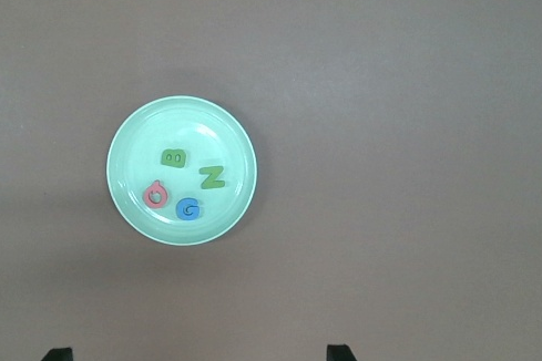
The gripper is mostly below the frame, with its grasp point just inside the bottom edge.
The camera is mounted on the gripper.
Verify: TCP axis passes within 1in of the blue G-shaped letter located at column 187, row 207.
nope
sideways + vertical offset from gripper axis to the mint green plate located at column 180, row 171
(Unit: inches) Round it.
2in to the left, 2in up
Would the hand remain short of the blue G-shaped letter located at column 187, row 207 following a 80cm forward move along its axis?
nope
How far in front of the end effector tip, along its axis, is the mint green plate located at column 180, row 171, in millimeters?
434mm
